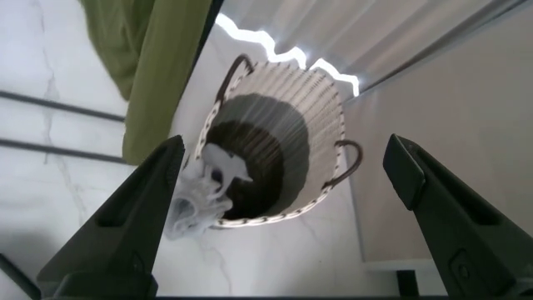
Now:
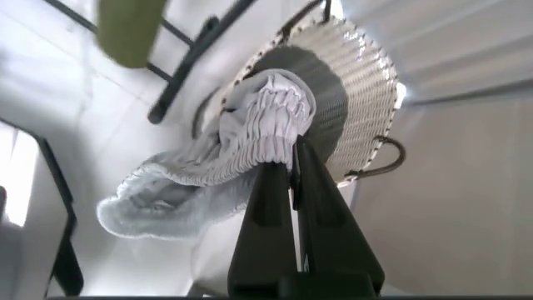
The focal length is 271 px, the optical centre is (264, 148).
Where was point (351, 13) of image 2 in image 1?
[280, 39]
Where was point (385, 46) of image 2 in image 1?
[318, 54]
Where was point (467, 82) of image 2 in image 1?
[403, 52]
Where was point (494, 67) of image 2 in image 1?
[417, 33]
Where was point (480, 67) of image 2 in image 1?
[406, 36]
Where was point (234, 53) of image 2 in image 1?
[193, 116]
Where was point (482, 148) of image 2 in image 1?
[438, 105]
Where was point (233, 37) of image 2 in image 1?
[187, 103]
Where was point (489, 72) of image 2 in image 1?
[415, 38]
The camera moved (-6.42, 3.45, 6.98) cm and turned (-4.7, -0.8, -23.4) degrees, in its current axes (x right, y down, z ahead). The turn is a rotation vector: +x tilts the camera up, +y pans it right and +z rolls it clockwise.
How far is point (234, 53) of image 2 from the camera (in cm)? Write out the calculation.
Match in image 1: (193, 116)
Lens distortion: small
With the camera's turn undone = (193, 116) rotated by (4.7, 0.8, 23.4) degrees = (219, 69)
Disparity in y = 69 - 53 = 16 px
Pixels from centre = 69 - 148 = -79 px
Depth = (focal length · move down - pixels from centre · move ahead) / disparity = (271 · 3.45 - (-79) · 6.98) / 16 = (934.95 - (-551.42)) / 16 = 1486.37 / 16 = 92.9 cm
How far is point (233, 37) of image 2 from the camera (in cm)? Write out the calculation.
Match in image 1: (187, 103)
Lens distortion: small
With the camera's turn undone = (187, 103) rotated by (4.7, 0.8, 23.4) degrees = (218, 54)
Disparity in y = 54 - 37 = 17 px
Pixels from centre = 54 - 148 = -94 px
Depth = (focal length · move down - pixels from centre · move ahead) / disparity = (271 · 3.45 - (-94) · 6.98) / 17 = (934.95 - (-656.12)) / 17 = 1591.07 / 17 = 93.6 cm
